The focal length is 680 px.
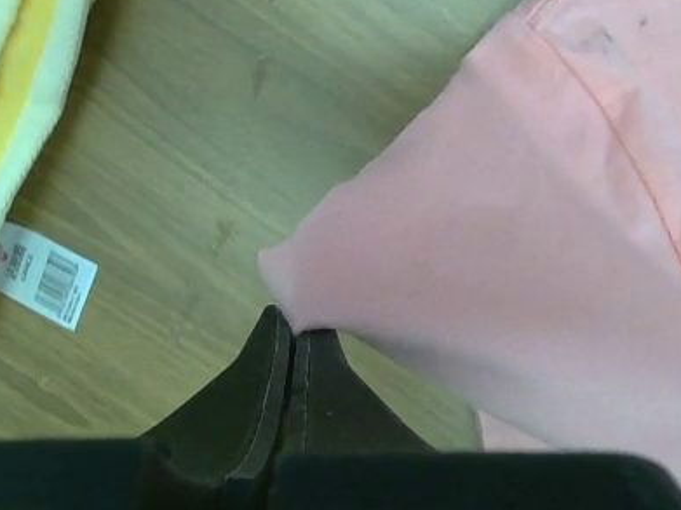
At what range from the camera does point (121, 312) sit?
0.257m

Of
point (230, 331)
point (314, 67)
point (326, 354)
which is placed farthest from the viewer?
point (230, 331)

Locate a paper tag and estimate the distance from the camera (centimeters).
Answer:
(42, 275), 25.8 centimeters

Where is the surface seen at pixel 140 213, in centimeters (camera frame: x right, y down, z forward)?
(-7.3, -1.5, 24.5)

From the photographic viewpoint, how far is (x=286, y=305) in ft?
0.475

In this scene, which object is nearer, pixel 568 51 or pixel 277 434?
pixel 277 434

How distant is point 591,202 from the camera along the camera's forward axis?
21.3 centimetres

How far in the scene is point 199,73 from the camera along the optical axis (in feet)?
0.751

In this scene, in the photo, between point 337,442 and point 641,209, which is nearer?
point 337,442

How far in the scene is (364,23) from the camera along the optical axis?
0.217 meters

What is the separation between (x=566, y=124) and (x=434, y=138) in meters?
0.042

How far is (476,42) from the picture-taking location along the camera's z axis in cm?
21.3

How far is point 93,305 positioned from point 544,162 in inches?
6.73

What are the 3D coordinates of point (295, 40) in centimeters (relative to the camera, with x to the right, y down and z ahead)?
(-1.5, -7.0, 22.1)

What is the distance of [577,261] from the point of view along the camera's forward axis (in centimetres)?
21.2

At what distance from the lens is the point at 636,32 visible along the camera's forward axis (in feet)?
0.673

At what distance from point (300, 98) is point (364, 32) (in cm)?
3.0

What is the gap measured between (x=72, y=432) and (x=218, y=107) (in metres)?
0.147
